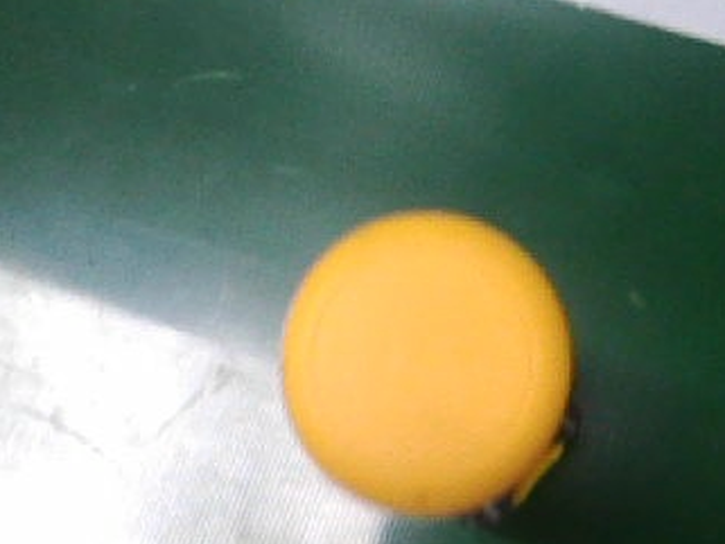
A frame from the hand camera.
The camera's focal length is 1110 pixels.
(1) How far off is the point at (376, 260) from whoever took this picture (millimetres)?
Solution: Around 132 millimetres.
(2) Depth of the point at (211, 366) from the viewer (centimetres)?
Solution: Around 22.1 centimetres.
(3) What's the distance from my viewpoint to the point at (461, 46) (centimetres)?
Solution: 22.8 centimetres or so.
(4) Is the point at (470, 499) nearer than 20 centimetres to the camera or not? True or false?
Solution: true
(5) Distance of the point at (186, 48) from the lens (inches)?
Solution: The camera is 9.3 inches from the point at (186, 48).
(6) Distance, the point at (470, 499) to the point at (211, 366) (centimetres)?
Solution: The distance is about 10.5 centimetres.
